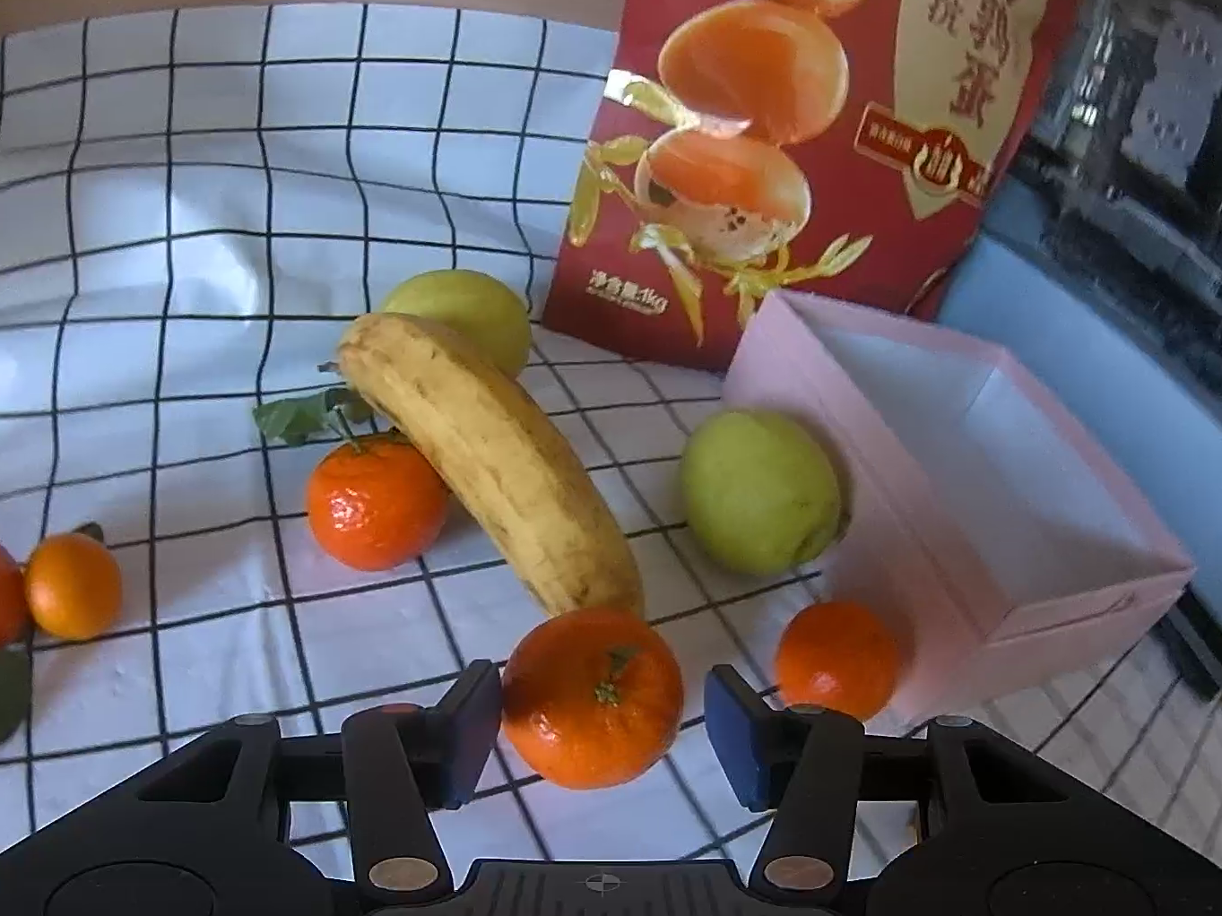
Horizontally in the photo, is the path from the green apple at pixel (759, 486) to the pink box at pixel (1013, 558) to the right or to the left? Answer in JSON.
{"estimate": "right"}

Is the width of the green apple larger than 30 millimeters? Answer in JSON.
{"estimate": true}

